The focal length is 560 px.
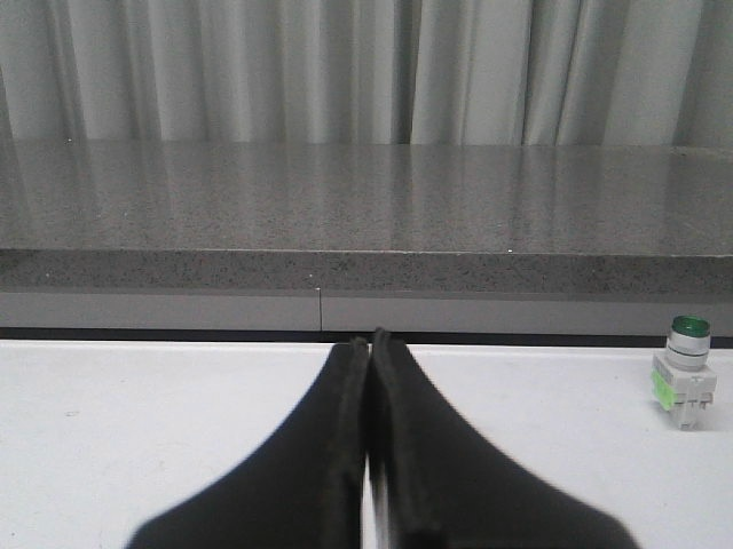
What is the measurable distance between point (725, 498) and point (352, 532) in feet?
1.267

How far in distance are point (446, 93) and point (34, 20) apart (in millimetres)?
771

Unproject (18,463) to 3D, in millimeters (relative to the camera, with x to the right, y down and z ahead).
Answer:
(-236, 146, 383)

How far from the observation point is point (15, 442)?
0.404 meters

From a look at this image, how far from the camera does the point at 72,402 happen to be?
45.1cm

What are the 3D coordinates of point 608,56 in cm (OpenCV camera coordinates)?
(45.6, -36.4, 107.0)

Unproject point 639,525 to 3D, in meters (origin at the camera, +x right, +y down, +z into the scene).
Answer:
(0.162, 0.164, 0.336)

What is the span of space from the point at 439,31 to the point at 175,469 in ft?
2.899

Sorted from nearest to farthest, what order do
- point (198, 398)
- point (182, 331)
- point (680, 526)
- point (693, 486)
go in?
point (680, 526) < point (693, 486) < point (198, 398) < point (182, 331)

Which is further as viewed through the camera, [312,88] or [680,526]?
[312,88]

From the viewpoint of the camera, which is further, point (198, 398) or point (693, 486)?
point (198, 398)

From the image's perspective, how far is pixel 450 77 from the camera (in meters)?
1.072

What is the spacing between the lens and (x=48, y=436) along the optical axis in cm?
41.0

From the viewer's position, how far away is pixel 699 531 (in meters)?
0.331

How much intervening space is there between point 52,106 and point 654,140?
1.170 m

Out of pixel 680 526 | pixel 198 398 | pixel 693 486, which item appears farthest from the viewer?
pixel 198 398

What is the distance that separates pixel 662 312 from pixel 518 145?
1.974ft

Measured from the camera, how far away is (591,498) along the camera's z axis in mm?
357

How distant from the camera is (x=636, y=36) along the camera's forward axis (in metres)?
1.063

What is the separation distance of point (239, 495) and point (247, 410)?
0.398 meters

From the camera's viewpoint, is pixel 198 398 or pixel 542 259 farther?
pixel 542 259

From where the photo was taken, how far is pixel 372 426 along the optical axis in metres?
0.106

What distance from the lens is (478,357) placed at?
0.521 meters
